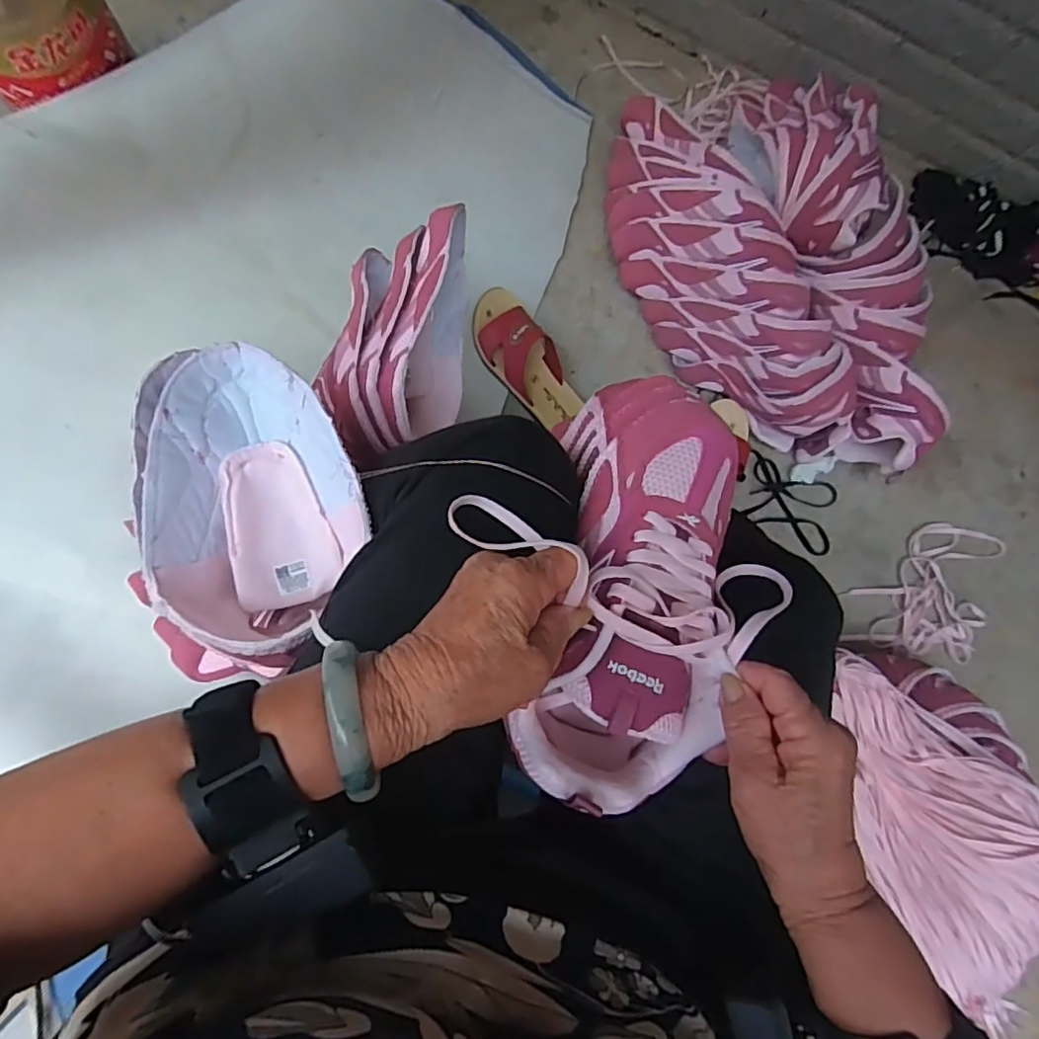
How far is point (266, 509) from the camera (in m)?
0.413
